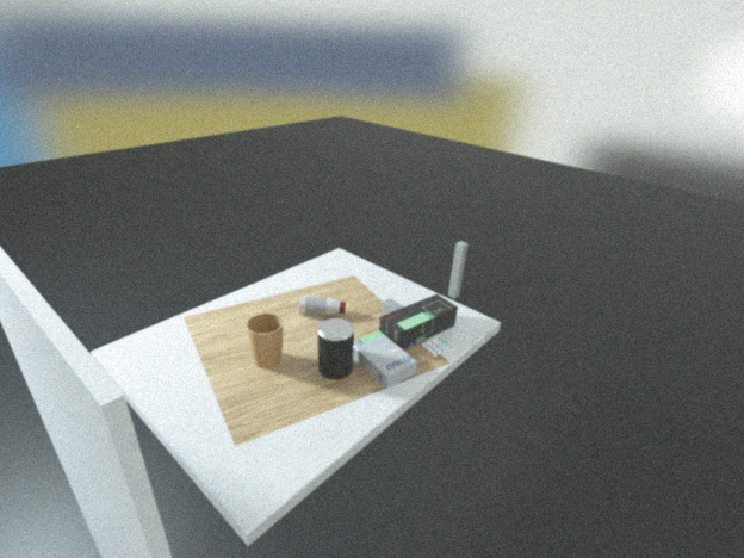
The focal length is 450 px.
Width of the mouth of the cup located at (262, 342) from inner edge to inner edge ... 71 mm
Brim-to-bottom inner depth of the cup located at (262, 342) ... 93 mm
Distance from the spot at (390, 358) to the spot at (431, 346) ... 129 mm
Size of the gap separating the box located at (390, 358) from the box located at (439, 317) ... 14 mm
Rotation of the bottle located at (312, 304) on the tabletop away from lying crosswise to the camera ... 3 degrees
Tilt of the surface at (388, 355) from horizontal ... 0 degrees
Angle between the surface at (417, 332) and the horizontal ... 89 degrees
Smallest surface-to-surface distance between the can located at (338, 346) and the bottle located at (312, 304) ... 149 mm
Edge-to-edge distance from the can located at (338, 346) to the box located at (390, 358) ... 16 mm
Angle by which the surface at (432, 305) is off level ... 0 degrees
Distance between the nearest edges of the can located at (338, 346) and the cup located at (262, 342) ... 76 mm
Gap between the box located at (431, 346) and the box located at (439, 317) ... 12 mm
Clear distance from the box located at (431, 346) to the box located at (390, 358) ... 71 mm
